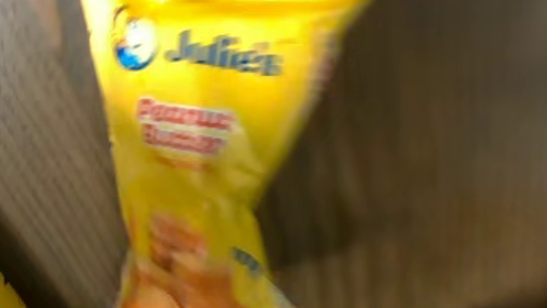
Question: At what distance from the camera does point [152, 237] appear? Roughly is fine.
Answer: Its depth is about 5 inches.

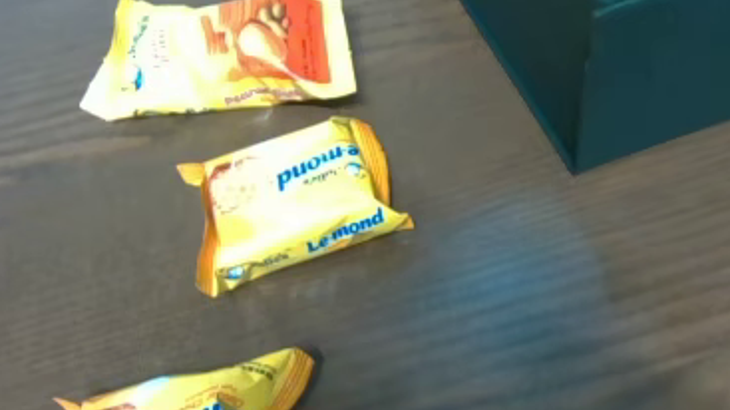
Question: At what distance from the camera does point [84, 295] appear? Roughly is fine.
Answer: Its depth is about 10 inches.

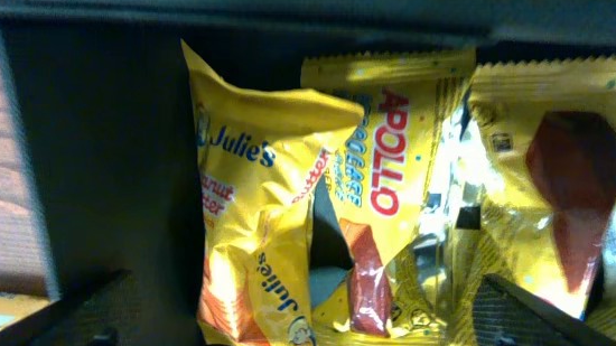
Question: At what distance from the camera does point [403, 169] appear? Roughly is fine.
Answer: Its depth is about 4 inches.

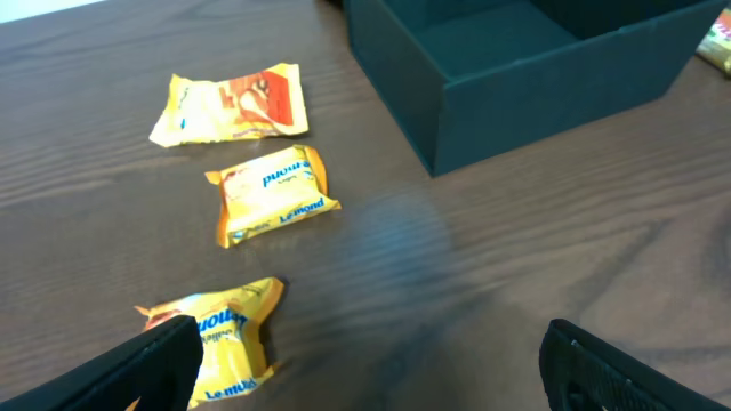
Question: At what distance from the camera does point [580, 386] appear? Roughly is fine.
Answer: Its depth is about 3 inches.

